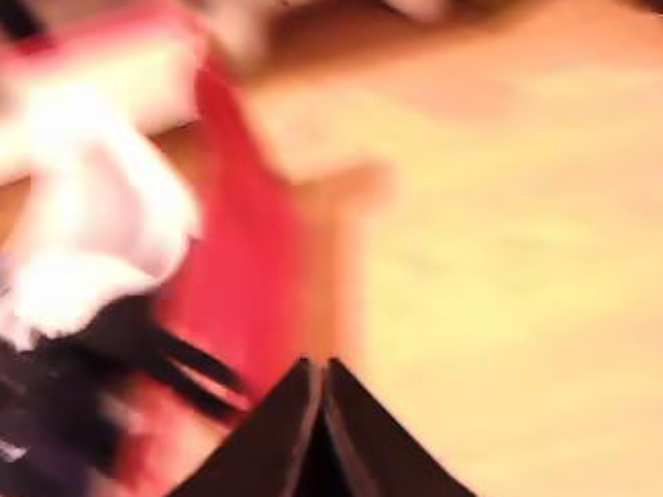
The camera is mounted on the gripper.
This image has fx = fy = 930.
Of the point at column 594, row 339 and the point at column 398, row 259, which one is farther from the camera? Answer in a sentence.
Of the point at column 398, row 259 and the point at column 594, row 339, the more distant from the viewpoint is the point at column 398, row 259.
What's the depth to the point at column 537, row 49? Answer in a sentence.
From the look of it, the point at column 537, row 49 is 18.8 inches from the camera.
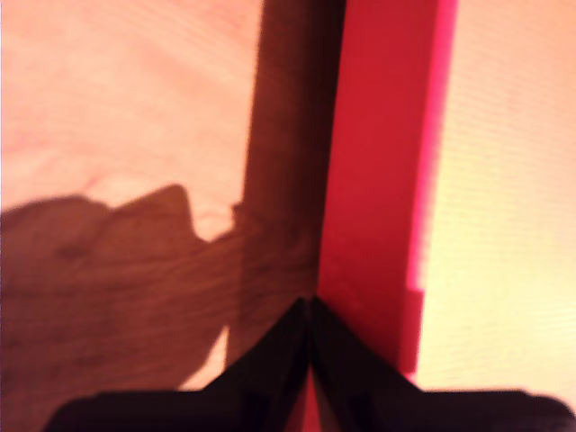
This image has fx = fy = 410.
What's the depth to the point at column 164, row 376? Answer in a sentence.
From the look of it, the point at column 164, row 376 is 5.1 inches from the camera.
